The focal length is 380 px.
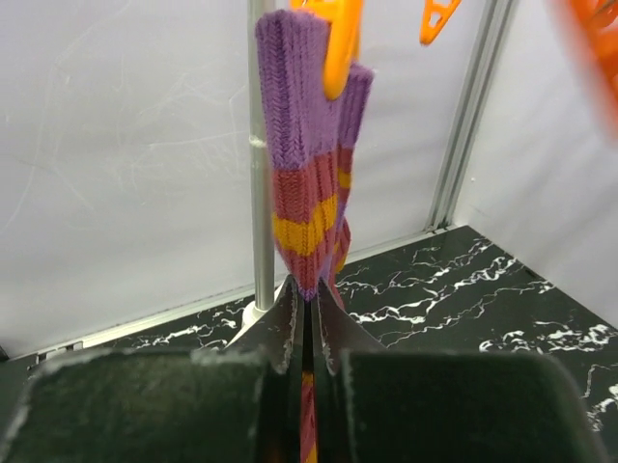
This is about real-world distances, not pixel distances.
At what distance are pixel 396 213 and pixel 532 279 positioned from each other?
0.243 metres

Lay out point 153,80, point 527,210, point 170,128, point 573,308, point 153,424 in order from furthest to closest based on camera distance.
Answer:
point 527,210 > point 573,308 > point 170,128 > point 153,80 > point 153,424

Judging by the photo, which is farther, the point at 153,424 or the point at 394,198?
the point at 394,198

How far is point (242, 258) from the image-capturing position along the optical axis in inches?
22.35

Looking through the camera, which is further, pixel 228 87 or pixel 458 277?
pixel 458 277

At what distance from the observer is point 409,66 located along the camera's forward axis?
531 millimetres

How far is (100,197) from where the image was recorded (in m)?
0.432

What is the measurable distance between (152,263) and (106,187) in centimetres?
12.3

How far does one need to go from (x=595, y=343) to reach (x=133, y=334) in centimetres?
59.9

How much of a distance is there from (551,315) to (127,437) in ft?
2.045

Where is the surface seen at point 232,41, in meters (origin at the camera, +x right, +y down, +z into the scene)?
(-0.088, -0.211, 0.408)

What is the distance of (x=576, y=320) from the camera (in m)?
0.526

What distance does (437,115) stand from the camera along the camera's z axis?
1.986 ft

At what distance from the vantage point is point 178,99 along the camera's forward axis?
1.361ft

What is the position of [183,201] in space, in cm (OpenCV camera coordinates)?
(-16.4, -4.4, 48.0)

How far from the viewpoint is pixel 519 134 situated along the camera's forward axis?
0.572 meters

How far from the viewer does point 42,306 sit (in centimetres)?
47.2
